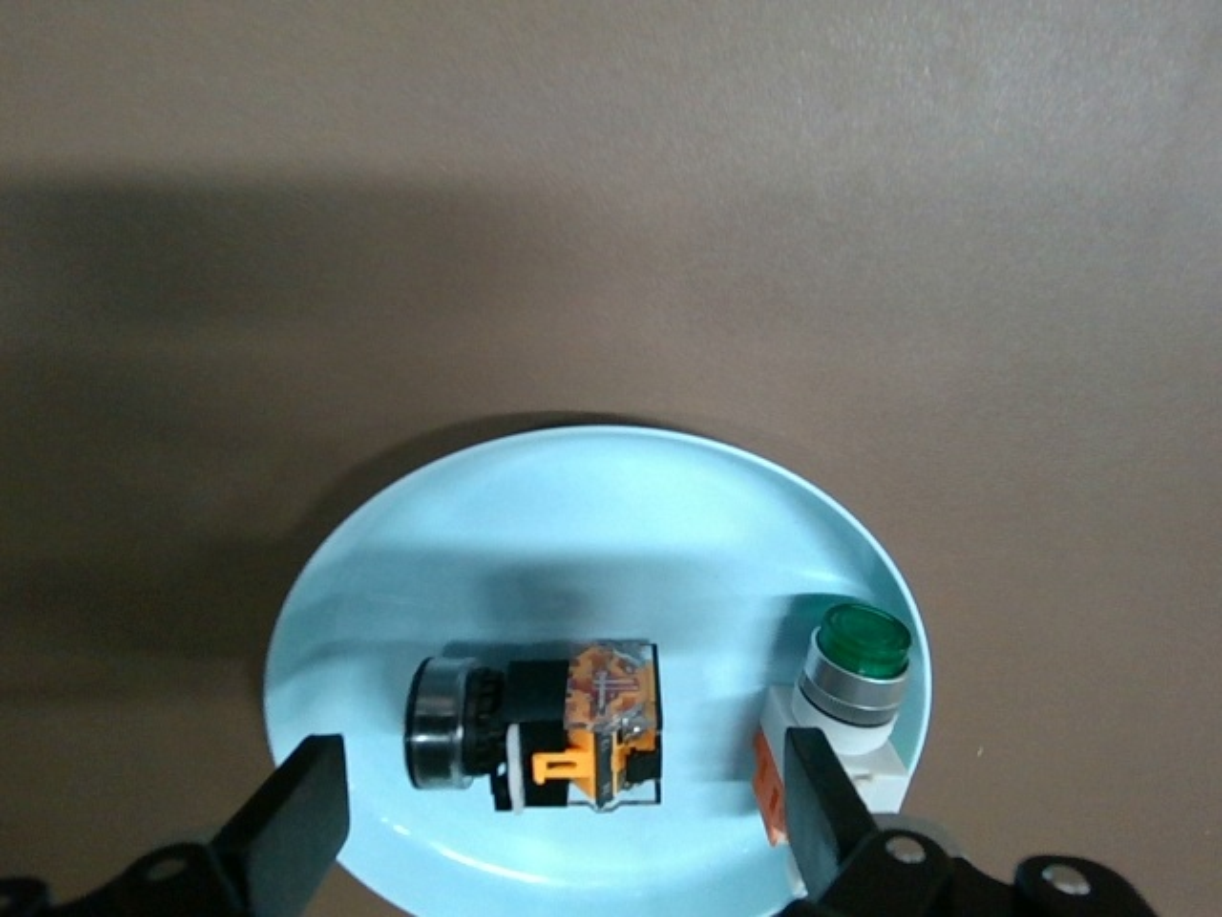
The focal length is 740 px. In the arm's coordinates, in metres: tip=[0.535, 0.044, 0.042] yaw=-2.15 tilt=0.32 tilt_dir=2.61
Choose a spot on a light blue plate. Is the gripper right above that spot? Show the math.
Light blue plate: pixel (579, 533)
Spot straight below the gripper: (576, 615)
Error right in the image ≈ 0.002 m
Error up in the image ≈ 0.026 m
Image right, in the arm's axes = (cos(yaw), sin(yaw)) = (cos(-2.15), sin(-2.15)) = (-0.547, -0.837)
Image up, in the arm's axes = (-sin(yaw), cos(yaw)) = (0.837, -0.547)
Move = error right × image right + error up × image up = 0.002 × (-0.547, -0.837) + 0.026 × (0.837, -0.547) = (0.021, -0.016) m
New position = tip + move = (0.535, 0.044) + (0.021, -0.016) = (0.556, 0.028) m
Length of the move = √(0.021² + (-0.016)²) = 0.026 m
Lined up (within 0.02 m)? 0.026 ≥ 0.02, so no
